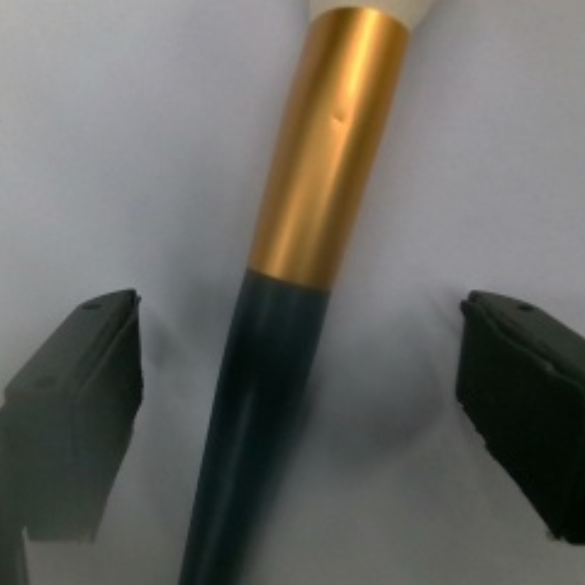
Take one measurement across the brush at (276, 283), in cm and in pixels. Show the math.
Real size ≈ 1.6 cm
Opposite edges: (246, 274), (328, 299)
Apparent size = √((328 - 246)² + (299 - 274)²) = 86 px
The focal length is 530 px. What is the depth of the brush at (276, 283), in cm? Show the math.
Distance from the camera = focal length × real size / apparent size = 530 × 1.6 / 86 = 9.9 cm
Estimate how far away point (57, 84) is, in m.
0.112
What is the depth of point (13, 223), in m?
0.116
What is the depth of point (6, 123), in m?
0.114
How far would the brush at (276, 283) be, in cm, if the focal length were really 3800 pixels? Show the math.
Distance from the camera = focal length × real size / apparent size = 3800 × 1.6 / 86 = 70.7 cm
